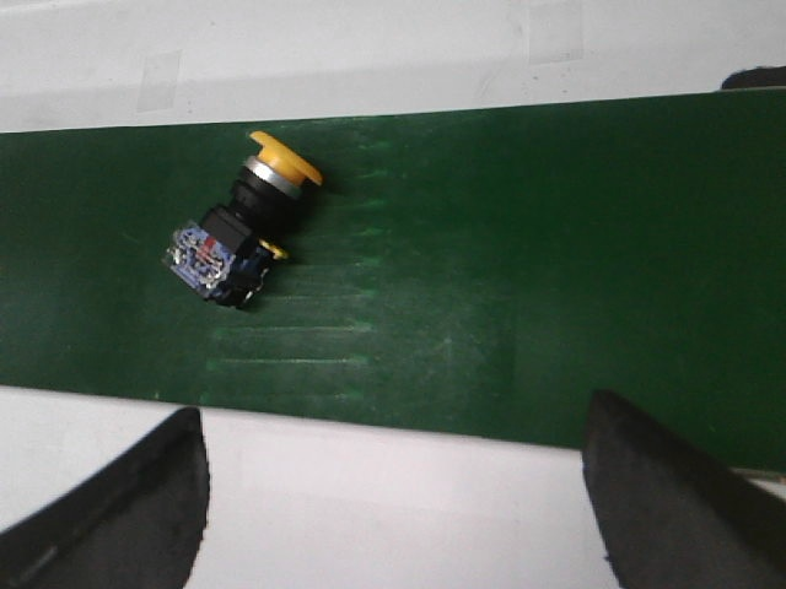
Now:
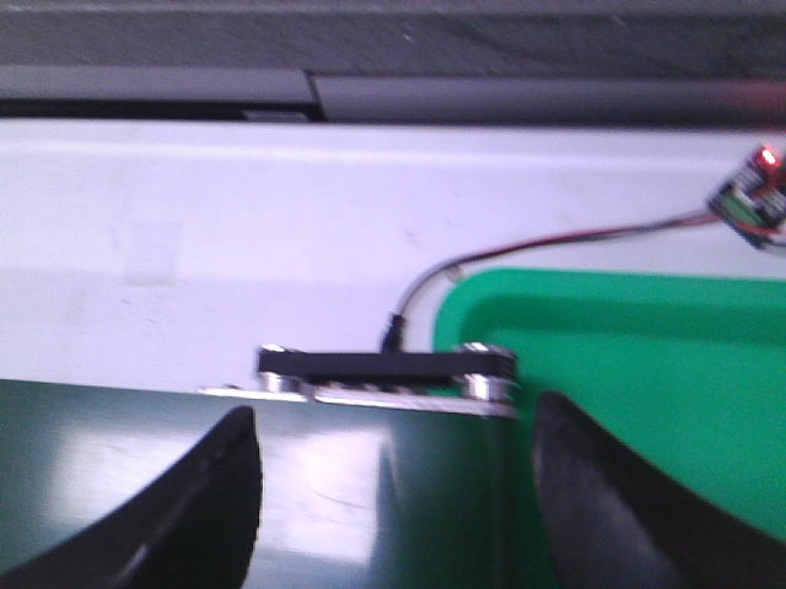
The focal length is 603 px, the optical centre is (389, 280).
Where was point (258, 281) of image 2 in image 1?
[681, 44]
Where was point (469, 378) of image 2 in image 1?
out of view
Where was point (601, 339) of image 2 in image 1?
out of view
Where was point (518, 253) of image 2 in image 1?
out of view
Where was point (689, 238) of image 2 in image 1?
out of view
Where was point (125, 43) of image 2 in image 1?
out of view
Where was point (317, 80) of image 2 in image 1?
out of view
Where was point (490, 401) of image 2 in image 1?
out of view
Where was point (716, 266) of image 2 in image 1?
out of view
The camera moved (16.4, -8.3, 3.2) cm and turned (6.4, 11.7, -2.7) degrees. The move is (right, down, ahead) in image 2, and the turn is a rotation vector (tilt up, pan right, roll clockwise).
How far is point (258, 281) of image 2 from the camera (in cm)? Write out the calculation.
In image 1: (681, 44)
Lens distortion: small
Corrected for the turn = (681, 44) rotated by (-6.4, -11.7, 2.7) degrees = (542, 142)
Disparity in x = 542 - 258 = 284 px
Pixels from centre = 542 - 389 = 153 px
Depth = (focal length * move right - pixels from centre * move ahead) / disparity = (603 * 16.4 - 153 * 3.2) / 284 = (9889.2 - 489.6) / 284 = 9399.6 / 284 = 33.1 cm
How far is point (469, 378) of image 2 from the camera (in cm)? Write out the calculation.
In image 1: out of view, so can't triangulate
Depth by eye ≈ 24.4 cm
